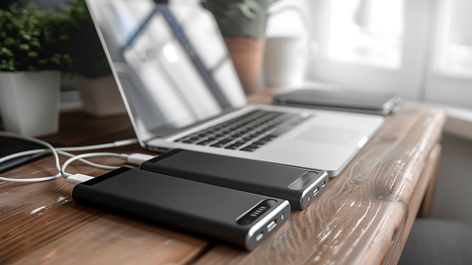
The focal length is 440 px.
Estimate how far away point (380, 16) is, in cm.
93.1
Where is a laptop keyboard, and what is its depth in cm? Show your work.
Pixel: (246, 131)
Endpoints: (176, 141), (306, 117)
Size in pixels = √((306 - 176)² + (141 - 117)²) = 132 px
Actual size ≈ 15.5 cm
Depth = focal length · actual size / size in pixels = 440 · 15.5 / 132 = 51.7 cm
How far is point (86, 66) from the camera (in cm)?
60.7
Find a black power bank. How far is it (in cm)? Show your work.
Pixel: (185, 205)
Endpoints: (76, 186), (283, 222)
Size in pixels = √((283 - 76)² + (222 - 186)²) = 210 px
Actual size ≈ 16.5 cm
Depth = focal length · actual size / size in pixels = 440 · 16.5 / 210 = 34.6 cm
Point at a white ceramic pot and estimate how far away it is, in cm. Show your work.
Pixel: (285, 61)
Endpoints: (278, 87), (292, 37)
Size in pixels = √((292 - 278)² + (87 - 37)²) = 52 px
Actual size ≈ 10.5 cm
Depth = focal length · actual size / size in pixels = 440 · 10.5 / 52 = 88.8 cm
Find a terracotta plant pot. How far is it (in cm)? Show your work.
Pixel: (247, 59)
Endpoints: (242, 37), (253, 92)
Size in pixels = √((253 - 242)² + (92 - 37)²) = 56 px
Actual size ≈ 10.3 cm
Depth = focal length · actual size / size in pixels = 440 · 10.3 / 56 = 80.9 cm
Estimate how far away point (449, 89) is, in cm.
83.9
